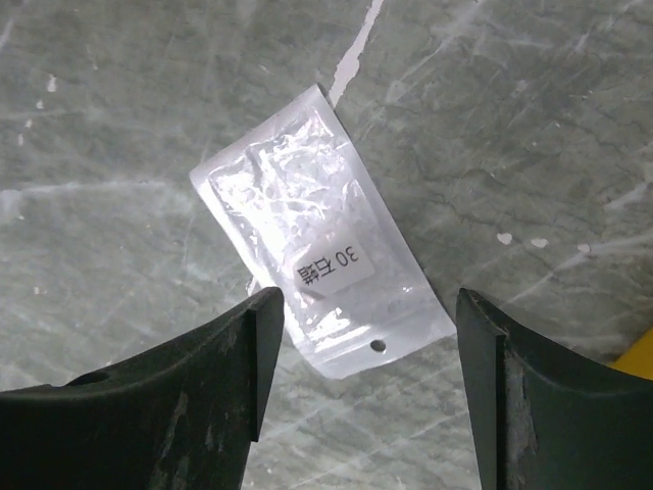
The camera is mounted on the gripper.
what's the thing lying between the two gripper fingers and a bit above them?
a small plastic bag with a label
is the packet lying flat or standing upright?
lying flat
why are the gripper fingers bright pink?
they aren't, they're black
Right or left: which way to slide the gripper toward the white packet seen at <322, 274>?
left
